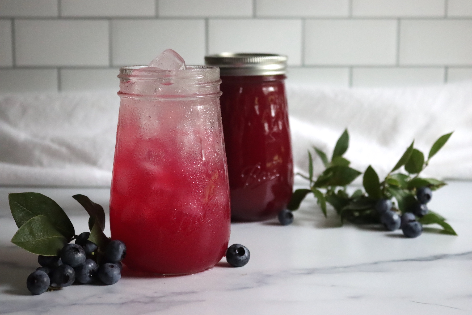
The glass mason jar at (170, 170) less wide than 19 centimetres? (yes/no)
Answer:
yes
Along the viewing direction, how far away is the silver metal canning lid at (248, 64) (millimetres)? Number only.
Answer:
718
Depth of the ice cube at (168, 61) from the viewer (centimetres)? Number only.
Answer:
60.9
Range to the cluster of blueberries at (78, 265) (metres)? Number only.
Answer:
0.592
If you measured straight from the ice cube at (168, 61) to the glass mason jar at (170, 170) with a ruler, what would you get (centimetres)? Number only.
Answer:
7.9
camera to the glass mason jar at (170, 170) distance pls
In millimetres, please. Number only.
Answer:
597
